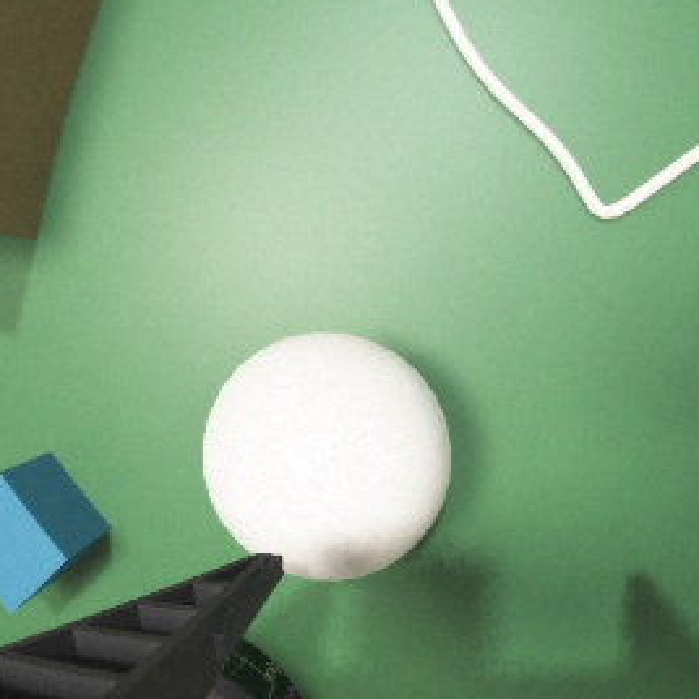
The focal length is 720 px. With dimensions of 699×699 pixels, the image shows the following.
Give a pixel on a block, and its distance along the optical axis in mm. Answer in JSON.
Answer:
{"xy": [27, 530], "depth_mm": 205}

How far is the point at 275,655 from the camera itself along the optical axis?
23.4 cm

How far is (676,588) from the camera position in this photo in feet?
0.710

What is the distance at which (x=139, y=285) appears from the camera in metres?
0.231

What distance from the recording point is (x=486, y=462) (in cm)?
22.1

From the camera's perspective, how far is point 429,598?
0.226 meters

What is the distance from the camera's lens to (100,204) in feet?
0.756

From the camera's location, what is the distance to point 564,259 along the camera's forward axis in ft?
0.701

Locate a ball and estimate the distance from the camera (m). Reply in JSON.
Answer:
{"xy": [327, 455], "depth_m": 0.159}

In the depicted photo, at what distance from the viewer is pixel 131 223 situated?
230 mm

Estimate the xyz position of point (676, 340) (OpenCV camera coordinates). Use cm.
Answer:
(10.3, -0.2, 21.1)
